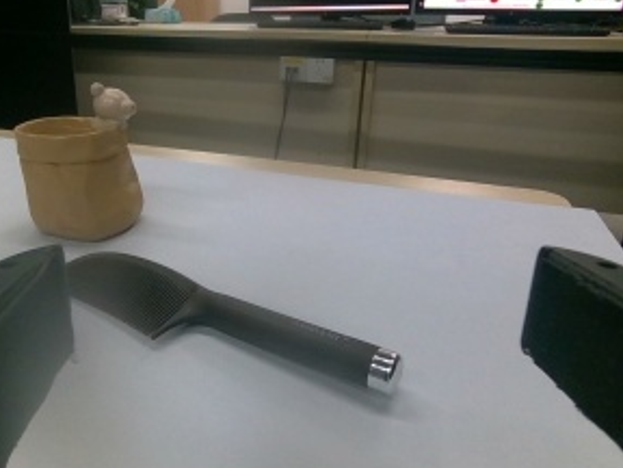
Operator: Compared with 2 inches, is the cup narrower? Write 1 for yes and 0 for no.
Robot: 0
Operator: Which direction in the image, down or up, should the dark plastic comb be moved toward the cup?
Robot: up
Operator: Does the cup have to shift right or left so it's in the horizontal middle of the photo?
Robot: right
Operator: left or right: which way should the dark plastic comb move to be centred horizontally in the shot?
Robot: right
